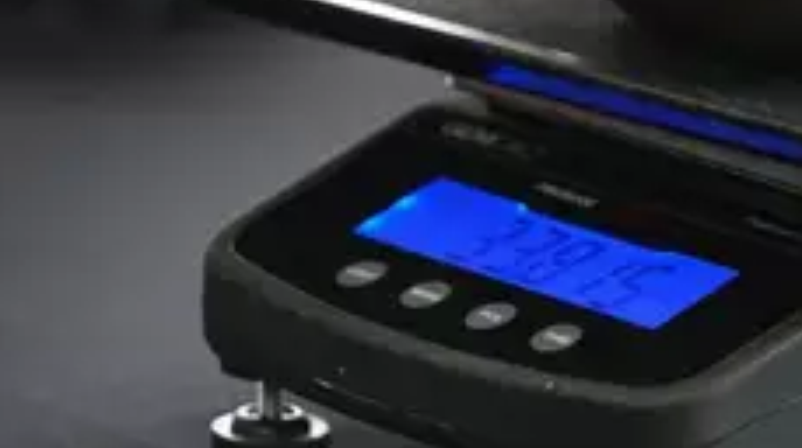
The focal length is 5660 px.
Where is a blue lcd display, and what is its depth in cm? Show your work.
Location: (544, 253)
Edges: (379, 211), (709, 295)
Apparent size = sqrt((709 - 379)^2 + (295 - 211)^2) = 341 px
True size: about 7.3 cm
Depth = focal length * true size / apparent size = 5660 * 7.3 / 341 = 121.2 cm
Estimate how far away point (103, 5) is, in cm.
155.6
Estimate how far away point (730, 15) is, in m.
1.197
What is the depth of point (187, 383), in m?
1.283
